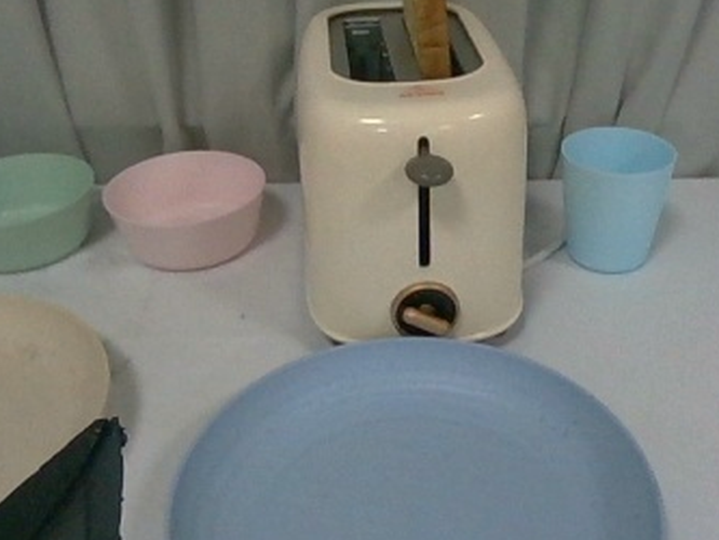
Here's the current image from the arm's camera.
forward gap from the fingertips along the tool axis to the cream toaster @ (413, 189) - 33.9 centimeters
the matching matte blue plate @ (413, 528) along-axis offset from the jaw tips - 20.7 centimeters
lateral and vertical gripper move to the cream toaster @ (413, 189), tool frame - right by 1.4 centimeters, then down by 14.4 centimeters
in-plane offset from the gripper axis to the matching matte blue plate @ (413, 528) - right by 1.2 centimeters, then down by 25.7 centimeters
